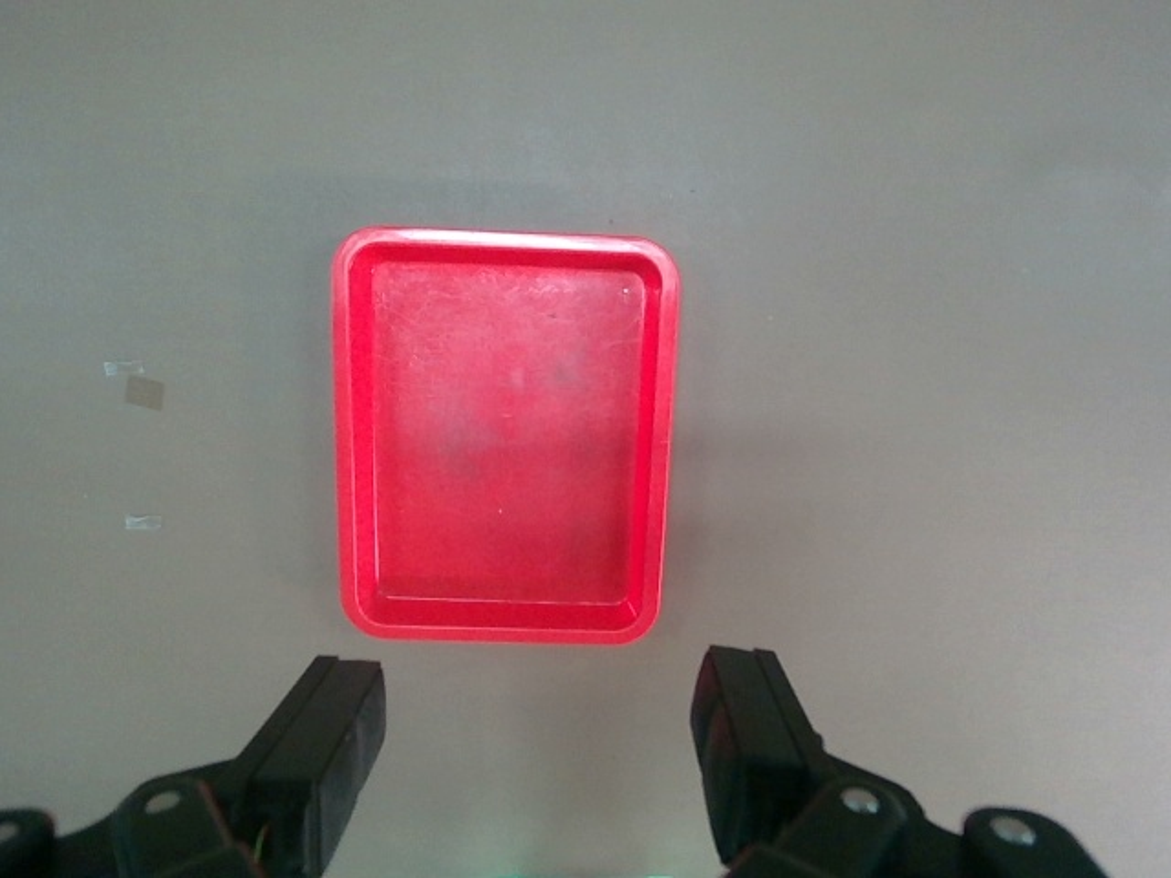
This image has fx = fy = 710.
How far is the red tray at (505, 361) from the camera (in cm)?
57.2
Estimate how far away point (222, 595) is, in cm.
60.9
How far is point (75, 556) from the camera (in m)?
0.599
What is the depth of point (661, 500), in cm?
57.4
